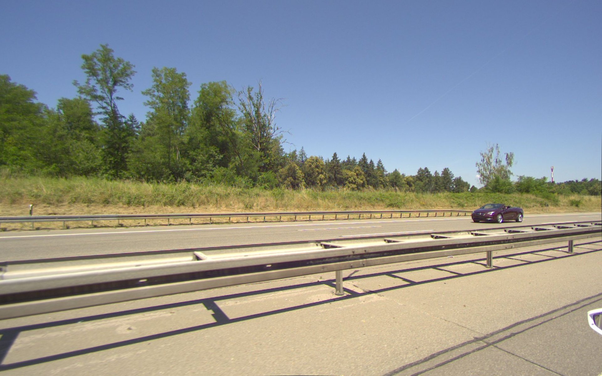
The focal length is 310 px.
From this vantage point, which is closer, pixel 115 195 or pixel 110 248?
pixel 110 248

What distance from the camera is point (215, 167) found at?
37835 millimetres

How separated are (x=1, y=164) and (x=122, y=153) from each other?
957cm

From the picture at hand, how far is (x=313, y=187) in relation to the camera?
3113cm

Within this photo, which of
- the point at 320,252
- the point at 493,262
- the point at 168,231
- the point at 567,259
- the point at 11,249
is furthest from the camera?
the point at 168,231

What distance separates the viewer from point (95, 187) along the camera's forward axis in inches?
841

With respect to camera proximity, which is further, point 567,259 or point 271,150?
point 271,150

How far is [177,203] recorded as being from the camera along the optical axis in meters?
23.0

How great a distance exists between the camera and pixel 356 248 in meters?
4.27

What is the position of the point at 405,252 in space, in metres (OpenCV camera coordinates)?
(1.60, 0.93, 4.81)

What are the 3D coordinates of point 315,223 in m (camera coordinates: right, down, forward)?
(0.74, 2.01, 19.31)

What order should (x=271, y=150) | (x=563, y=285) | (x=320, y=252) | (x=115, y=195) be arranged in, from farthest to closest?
(x=271, y=150) > (x=115, y=195) > (x=563, y=285) > (x=320, y=252)

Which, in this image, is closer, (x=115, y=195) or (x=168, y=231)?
(x=168, y=231)

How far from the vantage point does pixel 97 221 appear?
61.0ft

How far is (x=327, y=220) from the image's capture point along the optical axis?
23107 millimetres

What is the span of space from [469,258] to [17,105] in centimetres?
5424

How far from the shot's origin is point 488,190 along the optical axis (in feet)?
159

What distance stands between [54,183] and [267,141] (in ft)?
94.0

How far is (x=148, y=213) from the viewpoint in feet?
63.1

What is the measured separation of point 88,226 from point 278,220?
38.6 feet

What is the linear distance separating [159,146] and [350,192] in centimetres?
2127

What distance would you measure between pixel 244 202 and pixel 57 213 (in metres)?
12.2

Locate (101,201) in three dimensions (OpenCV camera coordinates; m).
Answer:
(-13.43, 0.70, 20.55)
